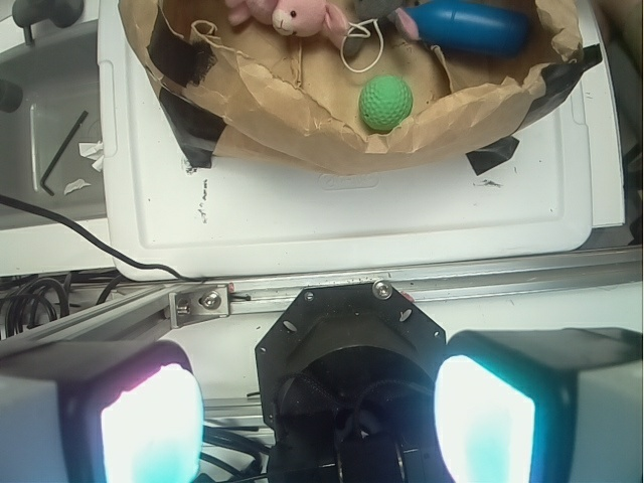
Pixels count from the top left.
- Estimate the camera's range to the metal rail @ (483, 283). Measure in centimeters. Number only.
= 28.1
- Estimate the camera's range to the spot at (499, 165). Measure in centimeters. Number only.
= 27.8
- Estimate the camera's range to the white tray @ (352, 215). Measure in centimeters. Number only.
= 28.5
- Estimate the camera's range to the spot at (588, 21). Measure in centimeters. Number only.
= 26.4
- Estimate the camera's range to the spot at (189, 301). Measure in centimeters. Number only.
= 28.0
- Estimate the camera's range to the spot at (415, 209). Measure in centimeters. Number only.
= 28.3
